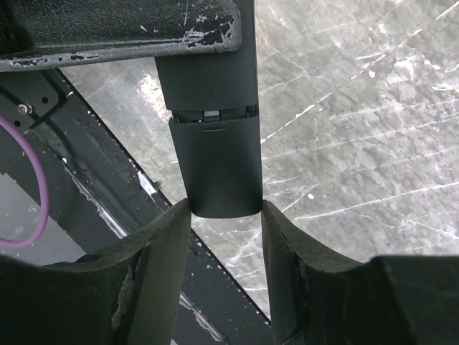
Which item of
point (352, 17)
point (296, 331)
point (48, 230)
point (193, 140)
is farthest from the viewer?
point (48, 230)

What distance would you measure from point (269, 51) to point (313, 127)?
8.9cm

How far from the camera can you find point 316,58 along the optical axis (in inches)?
11.08

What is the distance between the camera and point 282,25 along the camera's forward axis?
0.897 ft

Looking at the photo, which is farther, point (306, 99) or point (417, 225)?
point (417, 225)

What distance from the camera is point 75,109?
0.293 metres

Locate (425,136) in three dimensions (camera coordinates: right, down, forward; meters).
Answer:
(0.207, -0.038, 0.303)

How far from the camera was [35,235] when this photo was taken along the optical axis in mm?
288

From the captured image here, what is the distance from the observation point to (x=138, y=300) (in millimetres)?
73

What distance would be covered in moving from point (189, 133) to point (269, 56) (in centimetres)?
19.4

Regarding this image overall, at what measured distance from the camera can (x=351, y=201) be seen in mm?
323

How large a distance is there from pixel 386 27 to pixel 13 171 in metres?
0.418

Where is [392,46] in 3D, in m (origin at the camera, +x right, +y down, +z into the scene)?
(0.158, -0.124, 0.279)

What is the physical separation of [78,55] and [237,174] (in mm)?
78

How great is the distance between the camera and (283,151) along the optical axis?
307mm

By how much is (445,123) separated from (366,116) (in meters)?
0.087

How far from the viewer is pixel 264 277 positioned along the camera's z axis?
34.9 centimetres

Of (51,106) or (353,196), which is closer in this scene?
(51,106)

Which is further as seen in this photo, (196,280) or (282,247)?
(196,280)

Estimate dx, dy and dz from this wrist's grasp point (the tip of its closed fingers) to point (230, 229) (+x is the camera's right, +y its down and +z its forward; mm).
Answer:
(0, 49, 182)

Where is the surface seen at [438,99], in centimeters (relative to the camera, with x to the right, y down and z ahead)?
(21.4, -7.5, 29.3)

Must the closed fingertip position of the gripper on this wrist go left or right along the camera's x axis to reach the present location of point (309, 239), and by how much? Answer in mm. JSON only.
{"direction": "right", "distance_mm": 29}

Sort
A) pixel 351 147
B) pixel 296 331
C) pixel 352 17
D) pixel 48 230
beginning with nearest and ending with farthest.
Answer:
pixel 296 331
pixel 352 17
pixel 351 147
pixel 48 230

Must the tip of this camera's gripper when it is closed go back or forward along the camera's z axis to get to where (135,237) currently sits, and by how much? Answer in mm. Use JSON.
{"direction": "back", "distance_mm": 56}

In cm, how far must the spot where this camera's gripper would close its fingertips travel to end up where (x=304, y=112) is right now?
18.4

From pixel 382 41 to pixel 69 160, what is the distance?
0.348 m

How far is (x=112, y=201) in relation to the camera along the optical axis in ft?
1.045
